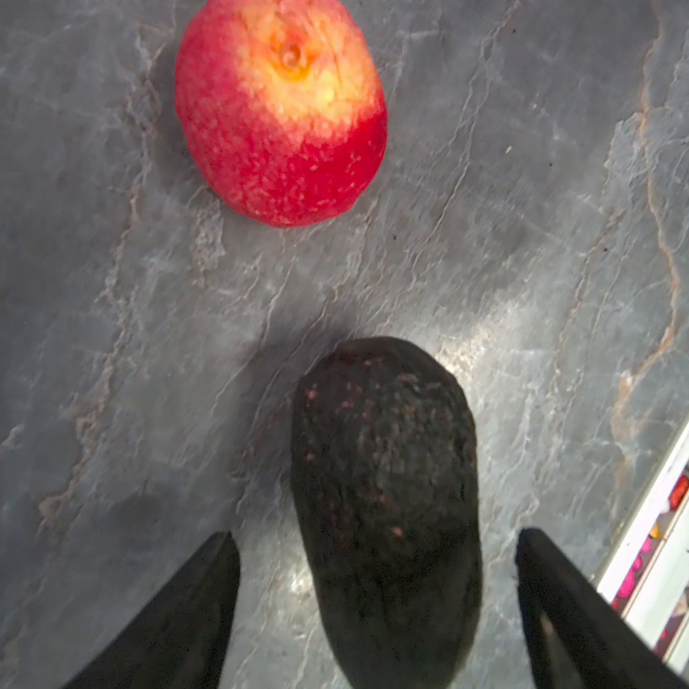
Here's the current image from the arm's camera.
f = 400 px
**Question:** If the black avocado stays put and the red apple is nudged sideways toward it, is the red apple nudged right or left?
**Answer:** Right

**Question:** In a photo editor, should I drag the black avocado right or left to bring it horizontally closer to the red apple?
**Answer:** Left

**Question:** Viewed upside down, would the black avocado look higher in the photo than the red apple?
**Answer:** Yes

